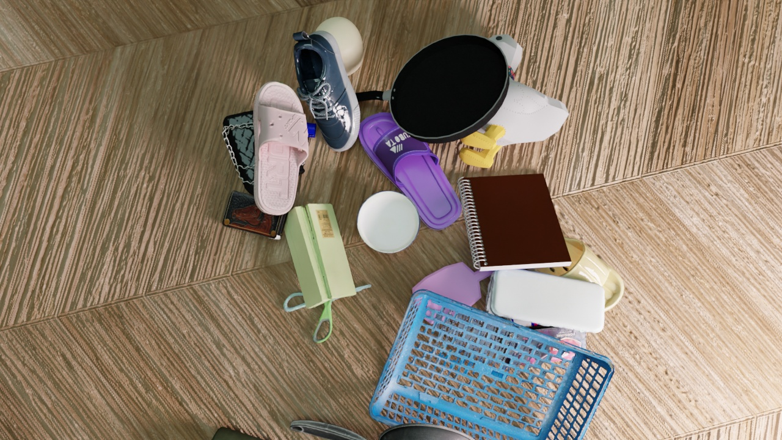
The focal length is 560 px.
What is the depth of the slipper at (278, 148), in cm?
99.4
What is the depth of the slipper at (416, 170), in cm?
107.0
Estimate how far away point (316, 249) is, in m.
1.02
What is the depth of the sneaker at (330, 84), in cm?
103.5
